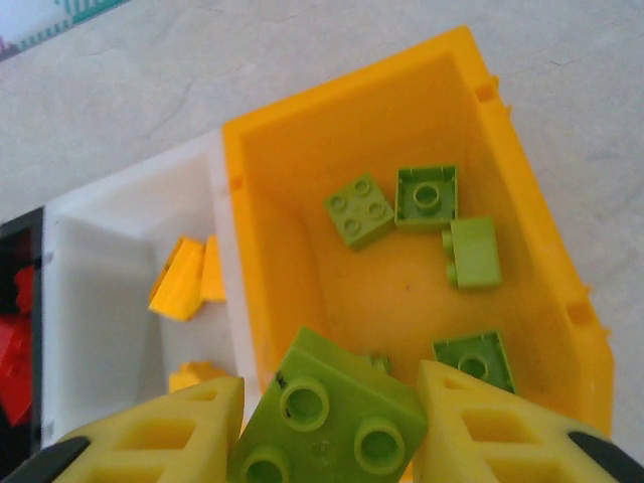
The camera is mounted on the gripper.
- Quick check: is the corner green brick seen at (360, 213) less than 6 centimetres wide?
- yes
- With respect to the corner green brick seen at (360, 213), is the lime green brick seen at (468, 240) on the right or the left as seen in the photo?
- right
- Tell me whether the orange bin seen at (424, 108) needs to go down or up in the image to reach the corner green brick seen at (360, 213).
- down
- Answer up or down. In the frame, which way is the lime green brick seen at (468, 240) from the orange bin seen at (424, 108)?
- down
